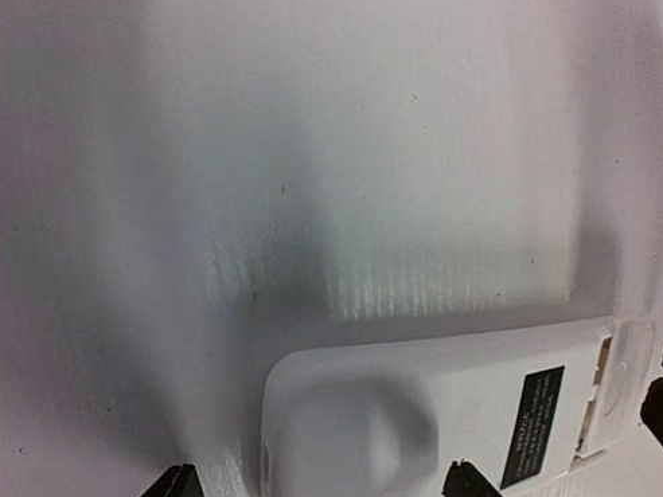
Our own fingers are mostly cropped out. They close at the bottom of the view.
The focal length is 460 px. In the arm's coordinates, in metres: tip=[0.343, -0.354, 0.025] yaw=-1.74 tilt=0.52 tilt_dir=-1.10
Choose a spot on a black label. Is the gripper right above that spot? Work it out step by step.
Black label: at (541, 391)
Going straight down, the gripper lands at: (319, 491)
Gap right in the picture ≈ 0.064 m
Gap up in the picture ≈ 0.012 m
Picture right, in the arm's axes = (cos(yaw), sin(yaw)) = (cos(-1.74), sin(-1.74)) = (-0.168, -0.986)
Picture up, in the arm's axes = (-sin(yaw), cos(yaw)) = (0.986, -0.168)
Move = gap right × picture right + gap up × picture up = 0.064 × (-0.168, -0.986) + 0.012 × (0.986, -0.168) = (0.001, -0.065) m
New position = tip + move = (0.343, -0.354) + (0.001, -0.065) = (0.344, -0.419) m
Length of the move = √(0.001² + (-0.065)²) = 0.065 m
Lined up (within 0.02 m)? 0.065 ≥ 0.02, so no
